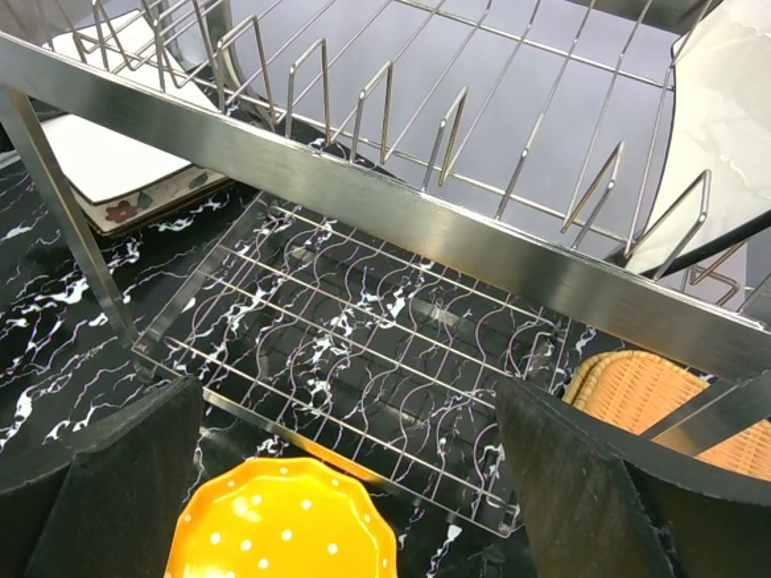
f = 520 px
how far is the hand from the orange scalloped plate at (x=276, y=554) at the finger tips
13.3 in
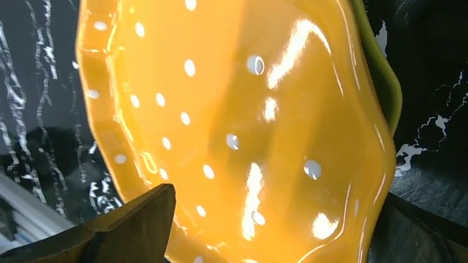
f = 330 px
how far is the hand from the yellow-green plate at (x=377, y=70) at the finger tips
2.8 in
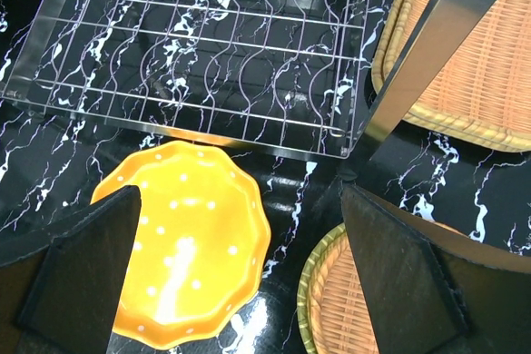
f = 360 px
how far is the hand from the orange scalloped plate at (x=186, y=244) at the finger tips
9.0 in
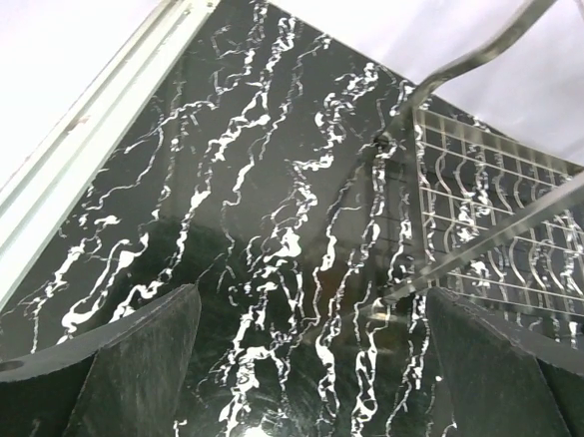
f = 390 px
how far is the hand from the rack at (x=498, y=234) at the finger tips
10.0 in
